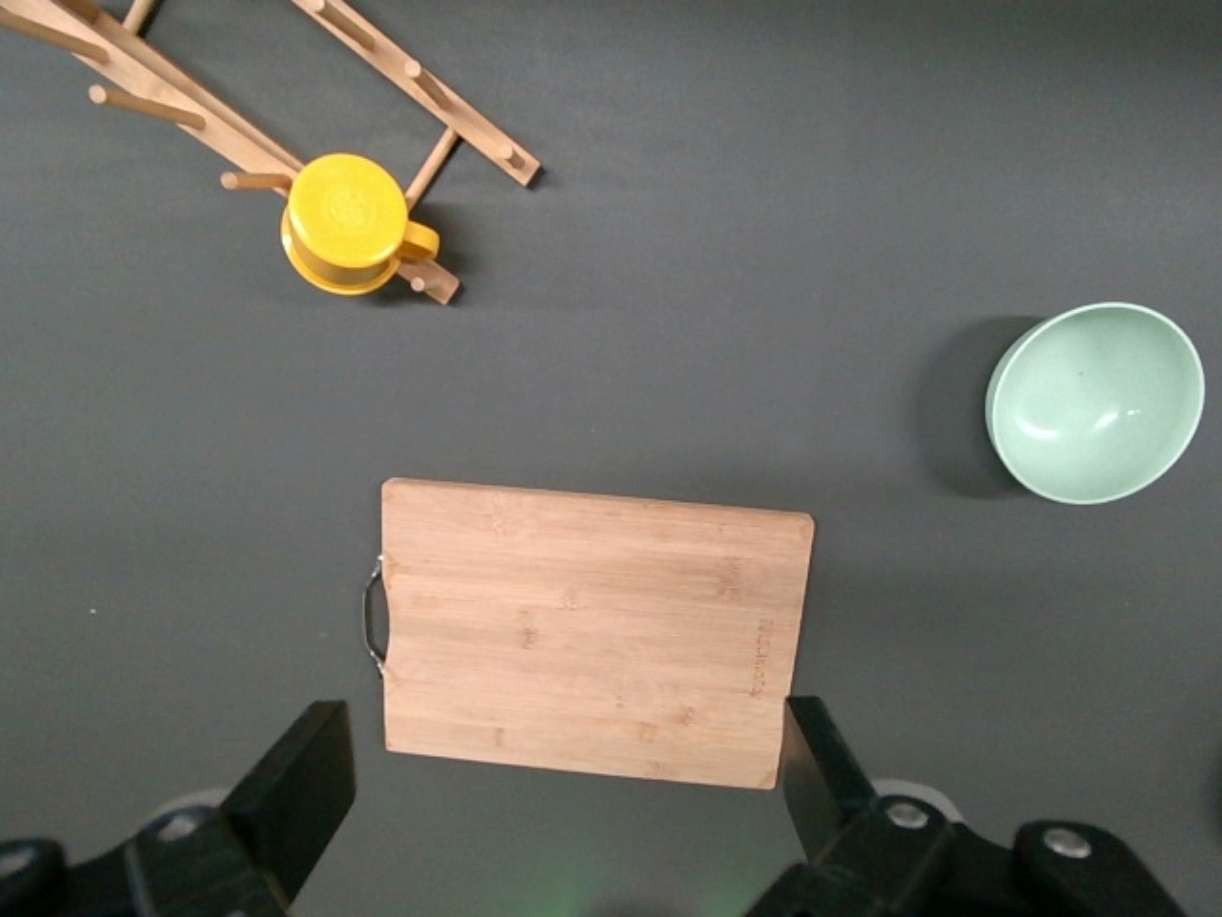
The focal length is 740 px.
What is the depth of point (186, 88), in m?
0.497
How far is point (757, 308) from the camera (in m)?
0.533
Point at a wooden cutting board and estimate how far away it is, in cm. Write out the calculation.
Location: (596, 635)
Edge pixels: (390, 616), (795, 652)
Size in the image = √((795 − 390)² + (652 − 616)²) = 407 px
Physical size ≈ 32.5 cm
Distance from the camera = focal length × physical size / size in the image = 740 × 32.5 / 407 = 59.1 cm
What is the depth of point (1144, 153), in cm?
49.3
